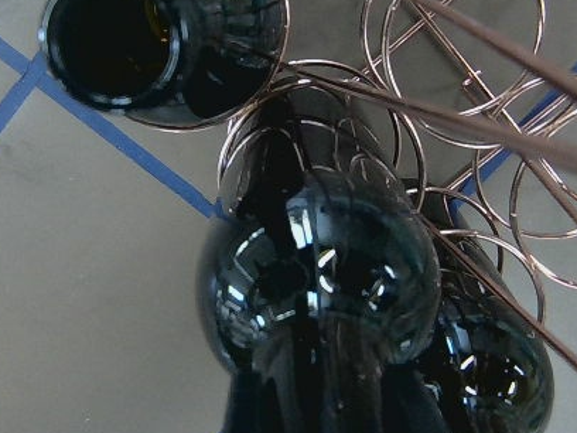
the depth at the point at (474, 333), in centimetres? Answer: Its depth is about 24.8 cm.
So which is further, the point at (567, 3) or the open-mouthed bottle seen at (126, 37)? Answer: The more distant is the point at (567, 3).
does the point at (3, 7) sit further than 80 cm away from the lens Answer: No
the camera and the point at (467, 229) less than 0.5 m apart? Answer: Yes
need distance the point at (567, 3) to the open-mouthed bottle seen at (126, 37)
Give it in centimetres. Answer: It's about 28.8 cm.
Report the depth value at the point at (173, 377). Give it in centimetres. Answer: Looks like 43.5 cm.
